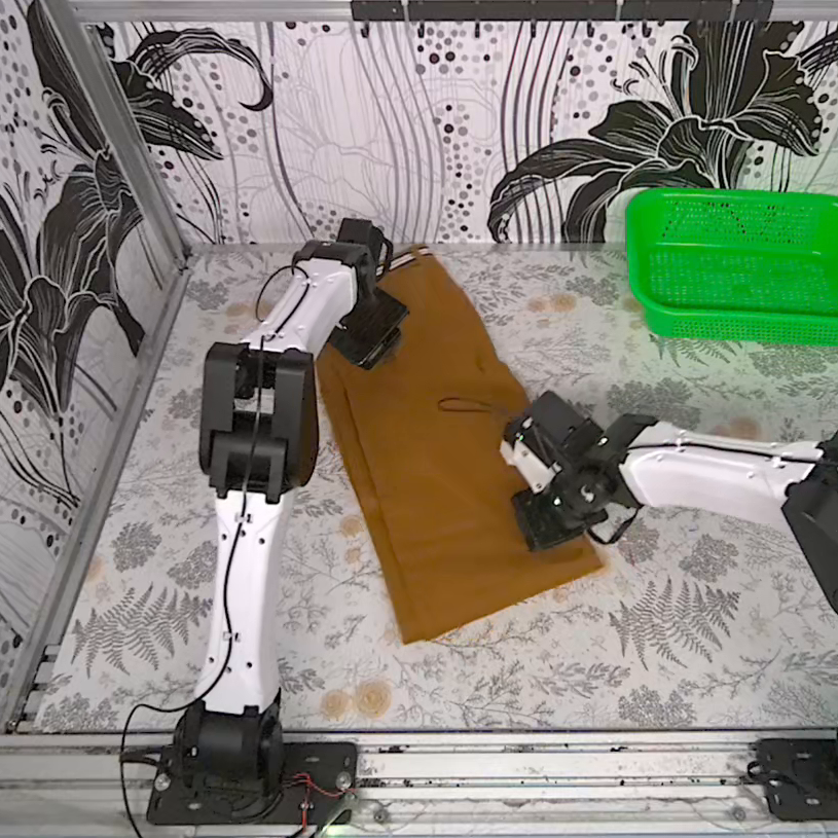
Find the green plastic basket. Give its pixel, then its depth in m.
(711, 266), 1.211 m
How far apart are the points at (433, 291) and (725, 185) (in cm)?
49.1
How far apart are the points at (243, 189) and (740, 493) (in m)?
0.919
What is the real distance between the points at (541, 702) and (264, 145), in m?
0.841
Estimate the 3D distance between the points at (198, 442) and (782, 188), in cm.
94.7
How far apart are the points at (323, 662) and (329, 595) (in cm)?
7.5
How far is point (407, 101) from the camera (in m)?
1.074
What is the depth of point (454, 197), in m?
1.203
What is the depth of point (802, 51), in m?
1.021
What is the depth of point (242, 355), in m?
0.659
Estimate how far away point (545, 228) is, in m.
1.255
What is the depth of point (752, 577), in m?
0.888
